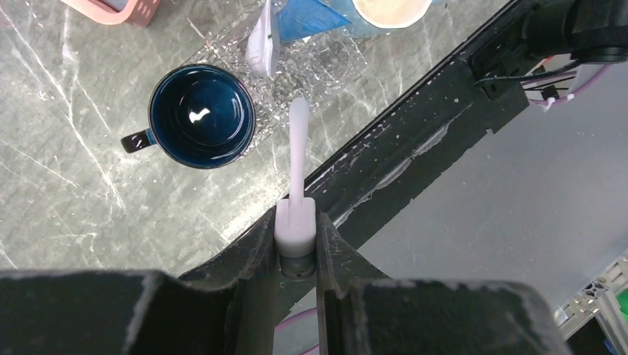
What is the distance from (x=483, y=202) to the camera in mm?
472

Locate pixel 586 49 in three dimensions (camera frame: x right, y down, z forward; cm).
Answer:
(28.4, -13.5, 32.9)

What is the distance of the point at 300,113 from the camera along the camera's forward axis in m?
0.15

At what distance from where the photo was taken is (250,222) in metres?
0.40

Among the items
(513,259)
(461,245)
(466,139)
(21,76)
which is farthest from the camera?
(513,259)

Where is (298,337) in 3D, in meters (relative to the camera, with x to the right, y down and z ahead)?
(-0.022, 0.229, 0.460)

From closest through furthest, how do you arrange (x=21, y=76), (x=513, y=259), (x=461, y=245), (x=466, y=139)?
1. (x=21, y=76)
2. (x=466, y=139)
3. (x=461, y=245)
4. (x=513, y=259)

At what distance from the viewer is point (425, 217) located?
0.46 meters

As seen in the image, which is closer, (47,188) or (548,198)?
(47,188)

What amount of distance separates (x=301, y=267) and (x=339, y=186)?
0.29 meters

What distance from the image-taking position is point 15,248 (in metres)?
0.35

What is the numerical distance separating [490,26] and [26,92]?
529 mm

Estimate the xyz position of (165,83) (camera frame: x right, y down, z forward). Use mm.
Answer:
(-121, -79, 261)

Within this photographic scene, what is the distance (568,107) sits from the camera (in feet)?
1.51

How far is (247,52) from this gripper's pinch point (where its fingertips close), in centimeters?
16.6

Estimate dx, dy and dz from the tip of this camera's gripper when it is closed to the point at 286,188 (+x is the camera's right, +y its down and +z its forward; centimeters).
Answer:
(-2.7, -0.6, 25.3)

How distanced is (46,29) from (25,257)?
0.810 feet

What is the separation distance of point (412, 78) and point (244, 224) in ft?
0.92

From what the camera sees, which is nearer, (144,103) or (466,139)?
(144,103)

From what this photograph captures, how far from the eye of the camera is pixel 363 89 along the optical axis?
390mm

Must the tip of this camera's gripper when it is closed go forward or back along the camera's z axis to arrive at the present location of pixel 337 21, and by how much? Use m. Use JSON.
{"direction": "forward", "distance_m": 0.076}

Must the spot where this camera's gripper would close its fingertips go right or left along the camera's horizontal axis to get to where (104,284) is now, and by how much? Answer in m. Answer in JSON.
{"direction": "left", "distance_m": 0.016}

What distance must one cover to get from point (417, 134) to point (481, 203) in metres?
0.16

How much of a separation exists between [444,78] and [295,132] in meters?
0.33

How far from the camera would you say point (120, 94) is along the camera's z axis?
1.092 ft

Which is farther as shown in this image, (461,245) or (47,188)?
(461,245)

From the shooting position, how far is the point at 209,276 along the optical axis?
0.241 feet
